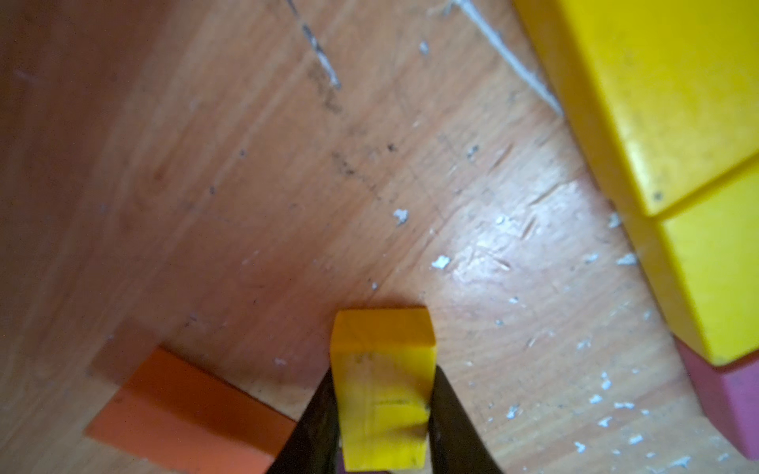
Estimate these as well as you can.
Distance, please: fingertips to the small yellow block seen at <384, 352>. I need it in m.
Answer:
0.031m away.
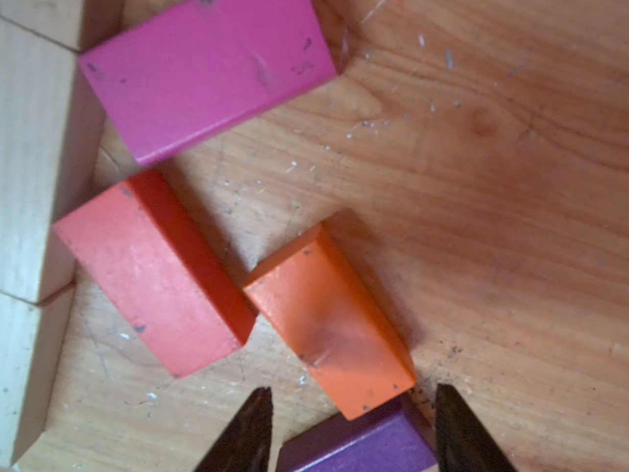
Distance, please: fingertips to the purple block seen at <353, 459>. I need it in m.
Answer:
0.048m away.
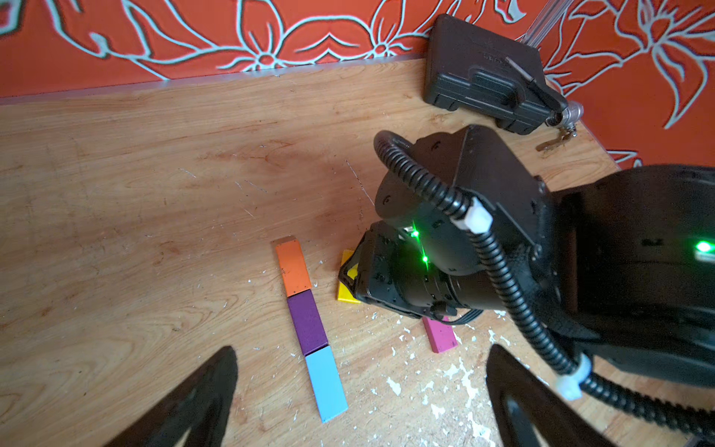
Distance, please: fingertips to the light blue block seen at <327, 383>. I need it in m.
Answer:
0.206m away.
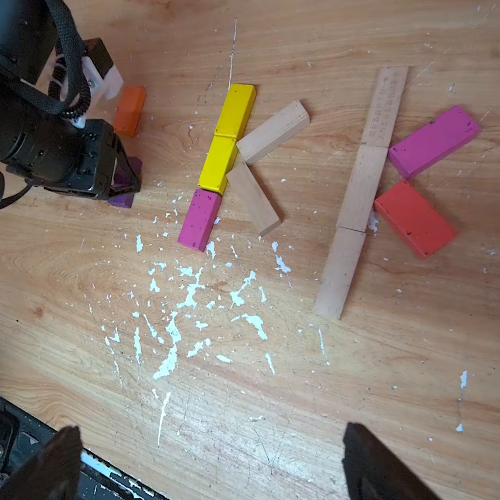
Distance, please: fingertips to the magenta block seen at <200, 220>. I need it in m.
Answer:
0.261m away.
